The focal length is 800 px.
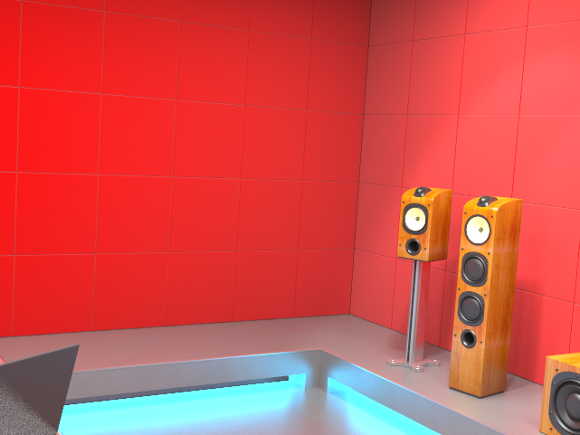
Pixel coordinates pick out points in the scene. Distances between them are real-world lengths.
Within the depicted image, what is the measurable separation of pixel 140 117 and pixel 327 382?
2035 mm

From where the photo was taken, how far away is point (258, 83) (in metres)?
5.48

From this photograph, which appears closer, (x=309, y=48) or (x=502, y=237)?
(x=502, y=237)

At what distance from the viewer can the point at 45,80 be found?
4.73 metres

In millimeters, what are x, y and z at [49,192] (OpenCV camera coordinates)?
(-1461, -154, 4816)

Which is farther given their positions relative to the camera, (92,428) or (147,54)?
(147,54)

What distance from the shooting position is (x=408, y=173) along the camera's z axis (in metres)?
5.52

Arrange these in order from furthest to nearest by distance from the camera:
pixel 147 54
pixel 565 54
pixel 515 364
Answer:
pixel 147 54, pixel 515 364, pixel 565 54

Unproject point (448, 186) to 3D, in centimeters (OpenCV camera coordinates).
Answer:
(101, -20, 519)

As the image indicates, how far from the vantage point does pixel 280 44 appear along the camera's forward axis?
18.1 feet

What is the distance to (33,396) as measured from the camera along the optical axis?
1.95m

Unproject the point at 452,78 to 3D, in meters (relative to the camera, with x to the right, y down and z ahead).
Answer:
(1.03, -0.89, 5.16)

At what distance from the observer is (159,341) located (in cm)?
492

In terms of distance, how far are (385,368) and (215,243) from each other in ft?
4.87

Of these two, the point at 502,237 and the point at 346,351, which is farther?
the point at 346,351

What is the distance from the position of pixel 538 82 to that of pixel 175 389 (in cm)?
274

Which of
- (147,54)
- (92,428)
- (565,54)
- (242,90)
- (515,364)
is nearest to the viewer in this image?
(92,428)

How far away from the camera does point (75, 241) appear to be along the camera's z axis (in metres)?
4.93

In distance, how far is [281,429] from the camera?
4267mm

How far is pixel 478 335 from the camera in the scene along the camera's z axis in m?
4.21

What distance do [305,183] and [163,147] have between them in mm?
1124

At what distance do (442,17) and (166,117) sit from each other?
1898 mm

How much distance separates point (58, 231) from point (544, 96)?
9.69 ft
